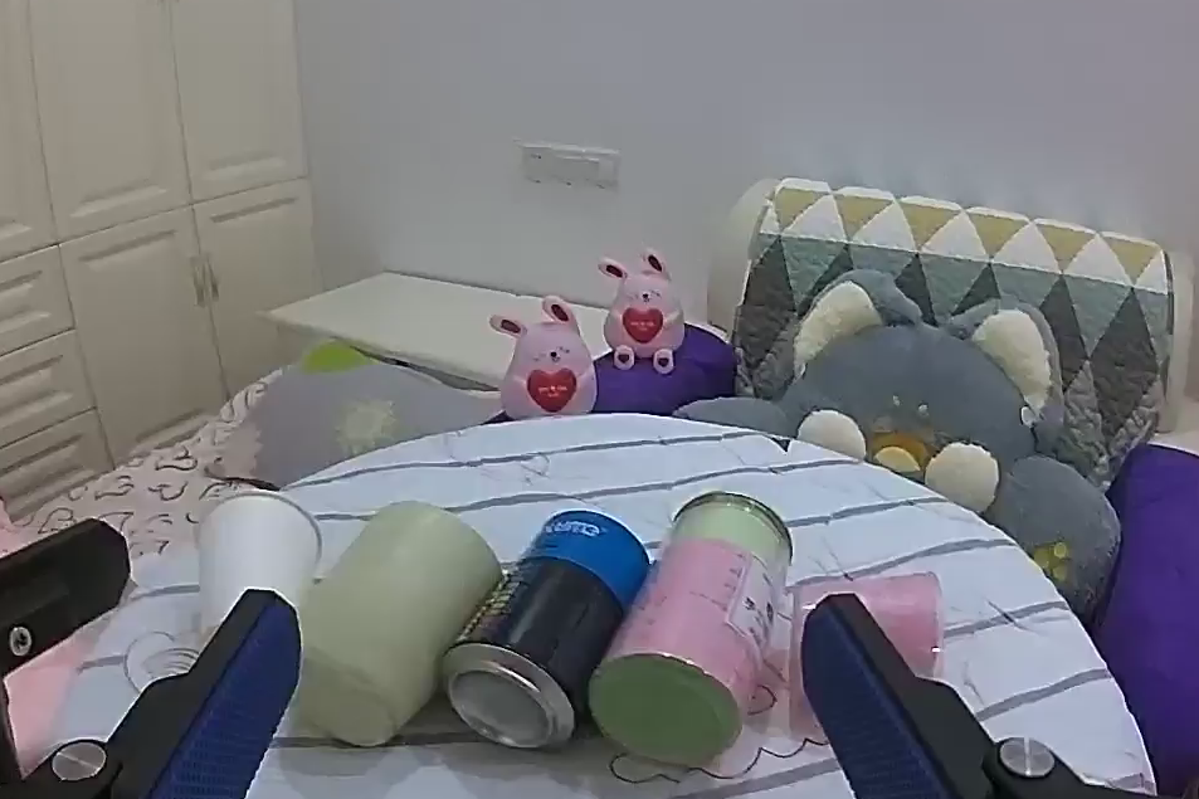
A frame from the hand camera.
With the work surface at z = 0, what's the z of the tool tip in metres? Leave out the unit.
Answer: 0.184
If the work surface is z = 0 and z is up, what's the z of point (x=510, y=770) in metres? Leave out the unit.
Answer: 0.000
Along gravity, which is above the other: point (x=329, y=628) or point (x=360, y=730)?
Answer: point (x=329, y=628)
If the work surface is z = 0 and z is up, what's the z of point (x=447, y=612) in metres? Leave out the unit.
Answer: 0.047
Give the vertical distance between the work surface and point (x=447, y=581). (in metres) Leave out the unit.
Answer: 0.056
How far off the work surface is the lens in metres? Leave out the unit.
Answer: 0.270
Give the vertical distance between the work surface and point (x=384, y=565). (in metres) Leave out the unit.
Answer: 0.065
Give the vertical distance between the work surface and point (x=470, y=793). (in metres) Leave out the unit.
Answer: 0.000
